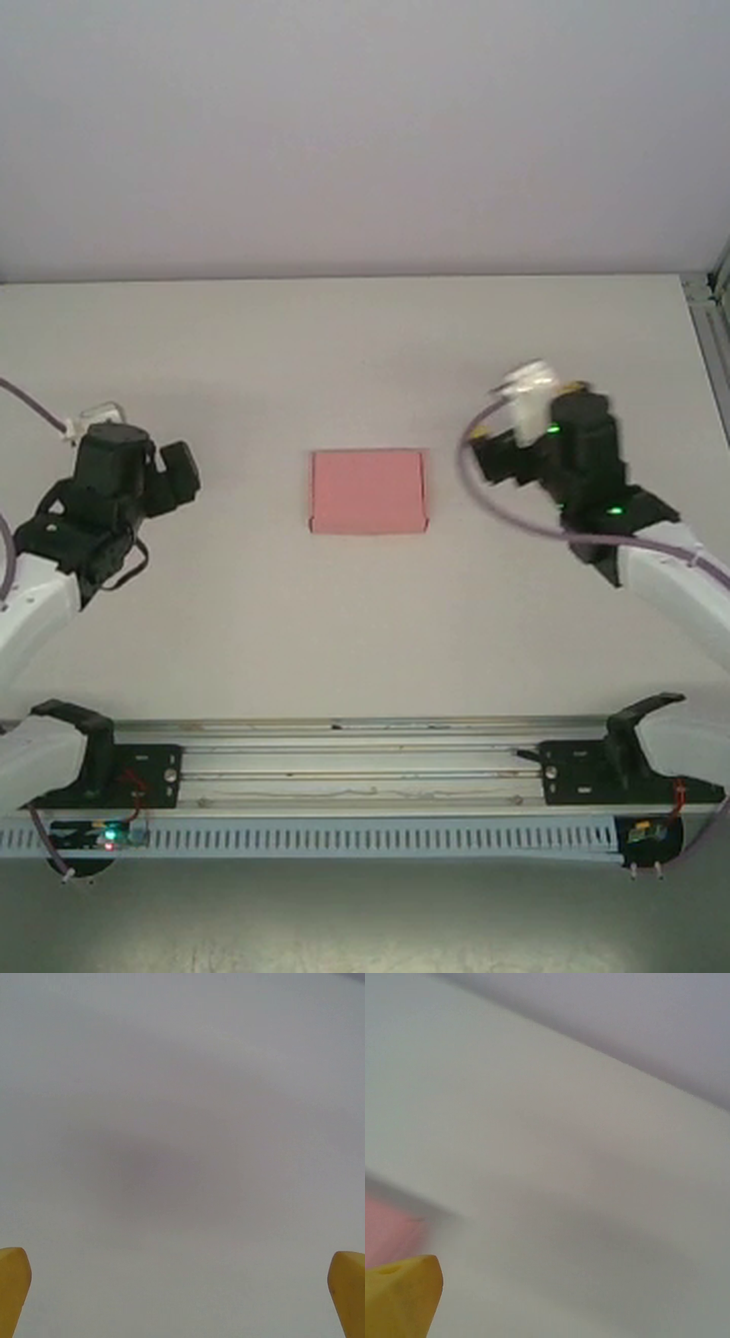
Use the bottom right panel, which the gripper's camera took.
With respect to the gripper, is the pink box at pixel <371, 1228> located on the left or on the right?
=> The pink box at pixel <371, 1228>? left.
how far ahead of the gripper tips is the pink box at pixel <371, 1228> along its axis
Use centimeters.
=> 11.8 centimeters along the approach axis.
